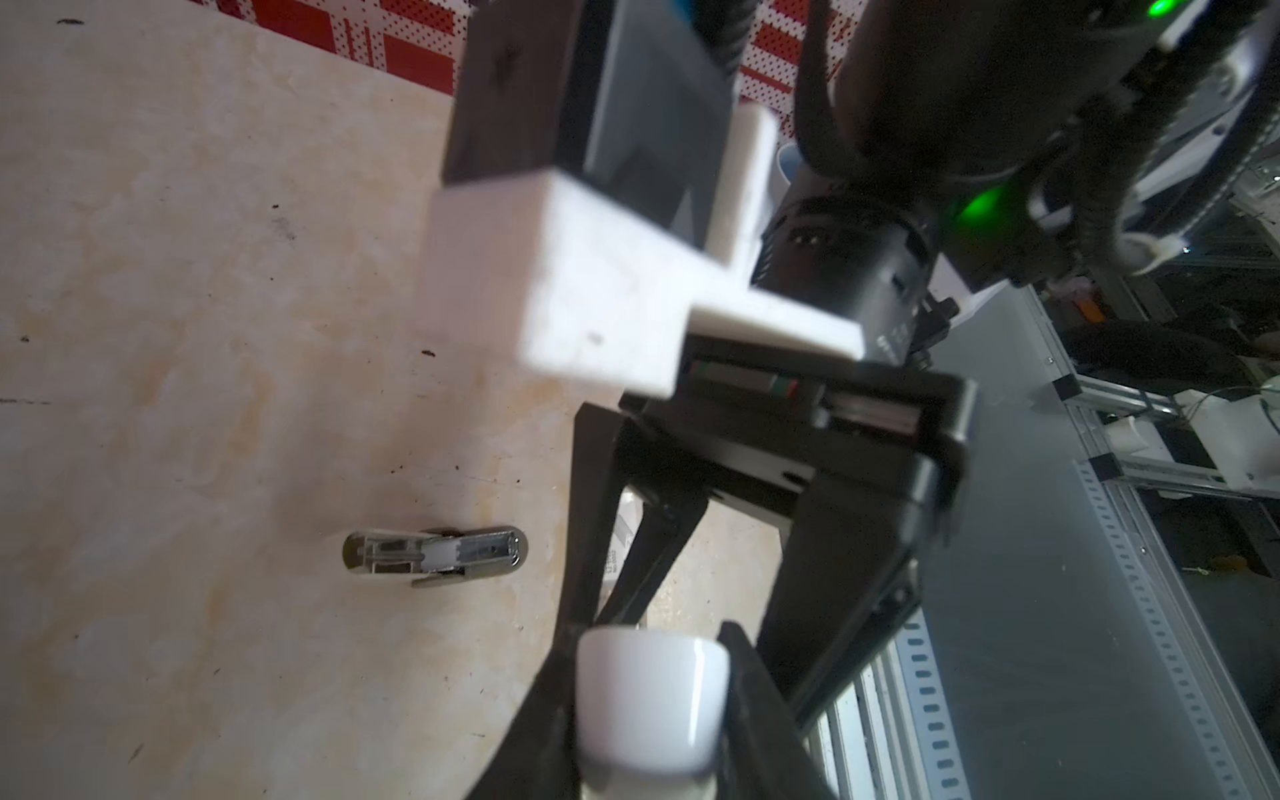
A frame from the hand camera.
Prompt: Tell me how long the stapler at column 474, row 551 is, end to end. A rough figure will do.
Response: 10 centimeters.

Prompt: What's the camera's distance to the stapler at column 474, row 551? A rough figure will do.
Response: 27 centimeters.

